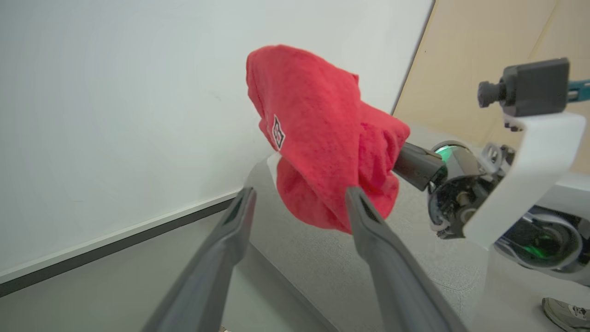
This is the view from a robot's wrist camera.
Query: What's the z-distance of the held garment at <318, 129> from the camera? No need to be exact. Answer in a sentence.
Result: The camera is 13 cm from the held garment at <318, 129>.
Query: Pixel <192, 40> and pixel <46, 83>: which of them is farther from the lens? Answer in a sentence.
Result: Pixel <192, 40> is deeper.
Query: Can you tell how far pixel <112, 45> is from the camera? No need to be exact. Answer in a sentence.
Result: It's roughly 44 cm from the lens.
